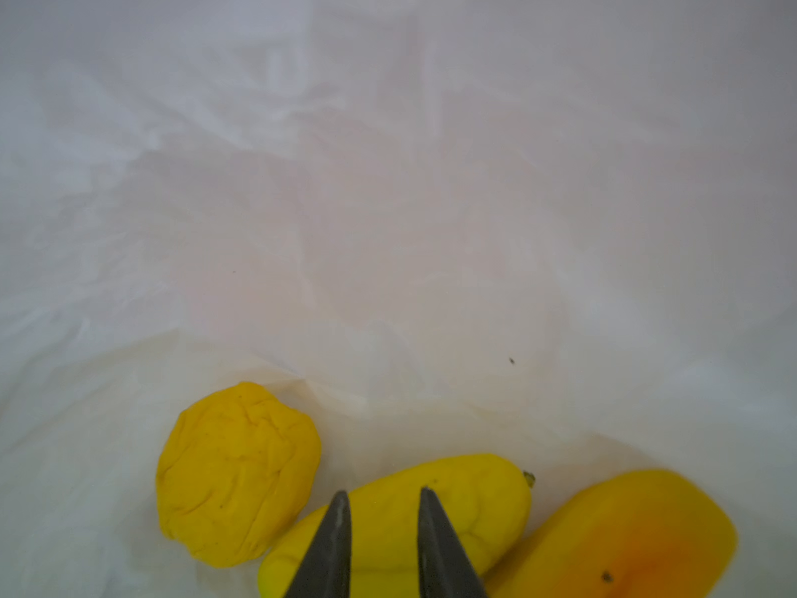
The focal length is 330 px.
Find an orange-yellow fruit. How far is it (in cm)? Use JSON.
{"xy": [238, 462], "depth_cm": 14.0}
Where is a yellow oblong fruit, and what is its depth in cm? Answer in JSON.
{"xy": [480, 487], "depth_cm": 15.9}
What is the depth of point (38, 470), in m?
0.190
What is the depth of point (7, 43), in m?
0.304
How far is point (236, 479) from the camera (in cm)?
13.8
